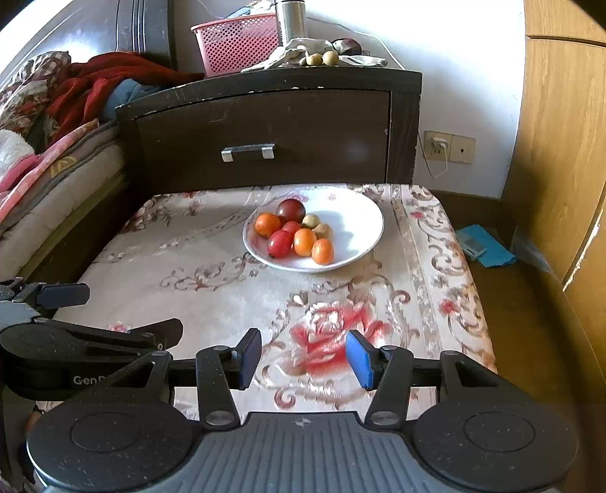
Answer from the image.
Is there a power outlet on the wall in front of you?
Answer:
Yes, there is
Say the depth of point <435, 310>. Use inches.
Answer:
10.8 inches
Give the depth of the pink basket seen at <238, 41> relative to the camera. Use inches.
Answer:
18.4 inches
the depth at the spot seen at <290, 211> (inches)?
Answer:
14.7 inches
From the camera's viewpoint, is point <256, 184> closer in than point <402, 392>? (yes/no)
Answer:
no
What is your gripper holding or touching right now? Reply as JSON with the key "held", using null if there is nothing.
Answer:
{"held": null}
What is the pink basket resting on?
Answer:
The dark nightstand
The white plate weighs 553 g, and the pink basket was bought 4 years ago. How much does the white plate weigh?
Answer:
The white plate weighs 553 g.
